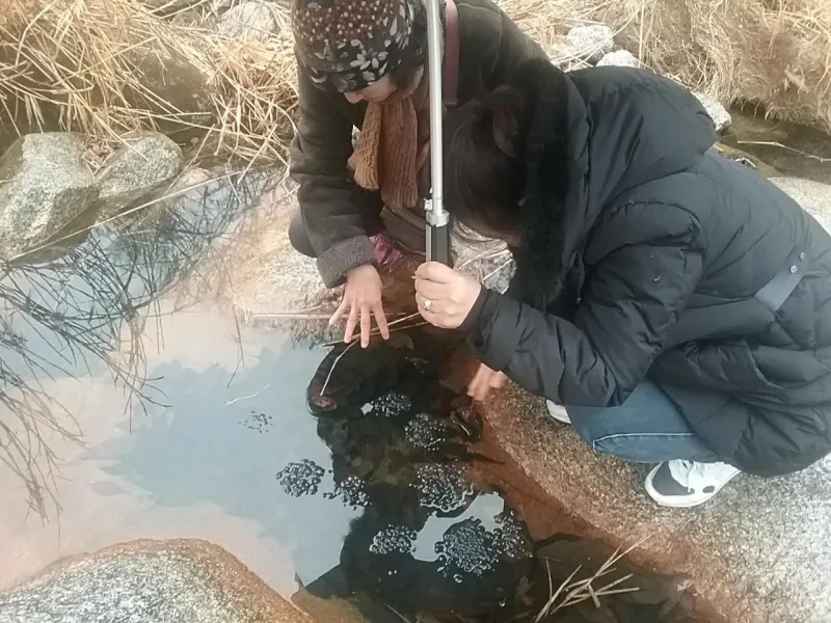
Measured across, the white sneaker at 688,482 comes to ten centimetres.
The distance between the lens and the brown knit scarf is two hundred twenty centimetres.
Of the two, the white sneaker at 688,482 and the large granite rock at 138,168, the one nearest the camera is the white sneaker.
